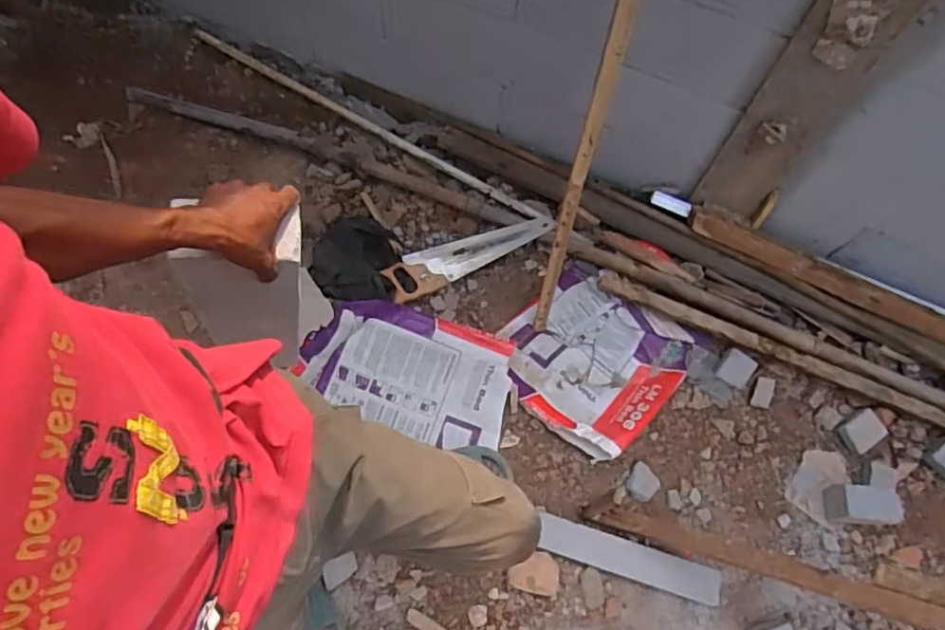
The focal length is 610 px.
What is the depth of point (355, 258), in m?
1.562
